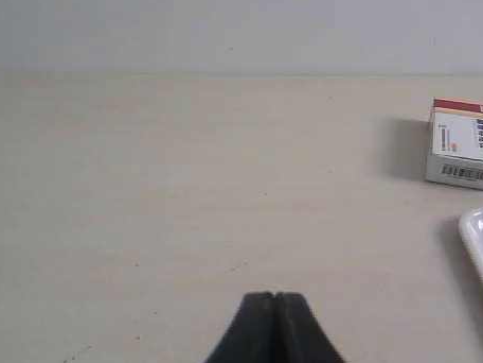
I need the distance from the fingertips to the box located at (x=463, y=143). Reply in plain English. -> Measured at the fingertips, my distance to the box is 15.6 inches.
